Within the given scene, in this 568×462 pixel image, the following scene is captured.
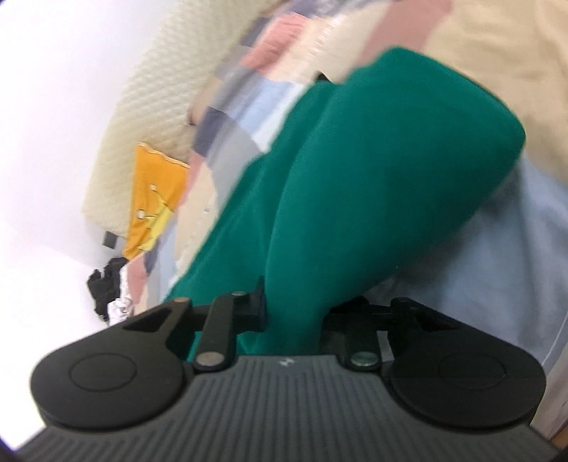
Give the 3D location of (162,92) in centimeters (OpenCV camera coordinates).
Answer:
(-58.6, -58.7, 100.5)

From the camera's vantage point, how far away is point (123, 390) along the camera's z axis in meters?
0.038

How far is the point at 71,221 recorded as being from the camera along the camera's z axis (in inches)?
49.25

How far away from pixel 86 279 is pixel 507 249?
199.9 centimetres

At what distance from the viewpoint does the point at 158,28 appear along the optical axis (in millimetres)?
876

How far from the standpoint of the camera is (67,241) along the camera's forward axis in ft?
4.300

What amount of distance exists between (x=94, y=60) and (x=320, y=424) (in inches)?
59.72

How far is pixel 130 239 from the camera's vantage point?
1212 mm

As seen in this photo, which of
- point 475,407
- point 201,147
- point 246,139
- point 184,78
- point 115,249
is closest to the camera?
point 475,407

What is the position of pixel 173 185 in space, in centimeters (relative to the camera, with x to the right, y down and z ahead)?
(-50.2, -15.1, 104.2)

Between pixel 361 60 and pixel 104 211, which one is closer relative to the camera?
pixel 361 60

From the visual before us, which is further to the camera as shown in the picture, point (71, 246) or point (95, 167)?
point (71, 246)

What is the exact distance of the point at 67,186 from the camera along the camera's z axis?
113.3 centimetres

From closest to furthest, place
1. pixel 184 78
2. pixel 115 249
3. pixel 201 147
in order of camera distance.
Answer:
pixel 201 147
pixel 184 78
pixel 115 249

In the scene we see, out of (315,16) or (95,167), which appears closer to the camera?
(315,16)

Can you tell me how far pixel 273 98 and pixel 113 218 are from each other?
1.197m

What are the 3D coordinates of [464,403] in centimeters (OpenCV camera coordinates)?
(3.6, 3.7, 3.5)

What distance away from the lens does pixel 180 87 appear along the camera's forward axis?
39.90 inches

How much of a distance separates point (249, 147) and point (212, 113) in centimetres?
36.8

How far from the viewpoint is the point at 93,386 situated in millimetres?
37

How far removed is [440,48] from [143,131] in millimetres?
1245

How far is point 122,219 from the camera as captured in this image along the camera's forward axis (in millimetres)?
1266

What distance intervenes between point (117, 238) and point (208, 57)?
1223mm
